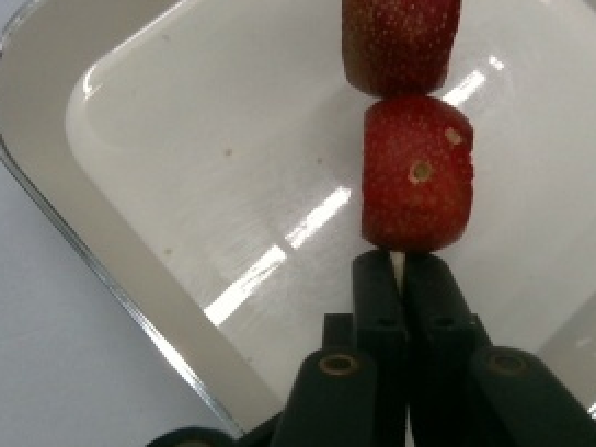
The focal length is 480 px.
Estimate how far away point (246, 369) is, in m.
0.11
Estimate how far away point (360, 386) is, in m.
0.07
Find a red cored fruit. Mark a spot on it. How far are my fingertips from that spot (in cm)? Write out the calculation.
Where the fingertips would meet: pixel (387, 292), depth ≈ 11.4 cm
Red cored fruit: pixel (419, 130), depth ≈ 8.4 cm
Forward = object depth - fingertip depth = 8.4 - 11.4 = -3.0 cm
Right of the fingertips ≈ 0.3 cm
Down from the fingertips ≈ -3.0 cm
Total distance = sqrt(forward^2 + right^2 + down^2) = sqrt((-3.0)^2 + 0.3^2 + (-3.0)^2) = 4.3 cm
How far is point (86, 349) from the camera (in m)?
0.11
